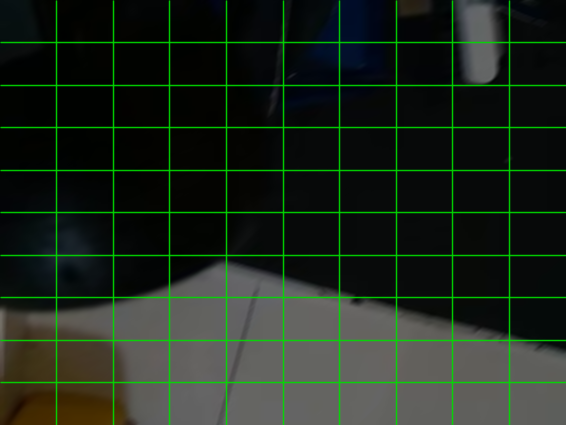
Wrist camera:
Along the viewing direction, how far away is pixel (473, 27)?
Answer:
63.4cm
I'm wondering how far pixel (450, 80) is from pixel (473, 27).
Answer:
9.3cm
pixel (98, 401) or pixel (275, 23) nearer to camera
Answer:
Pixel (275, 23)
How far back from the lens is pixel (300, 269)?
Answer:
82.8cm
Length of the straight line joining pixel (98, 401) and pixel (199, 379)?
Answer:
17.4cm
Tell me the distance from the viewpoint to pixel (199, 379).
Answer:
90.7cm
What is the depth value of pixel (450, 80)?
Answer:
72.0cm
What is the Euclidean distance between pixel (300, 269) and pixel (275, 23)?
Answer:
75.8cm
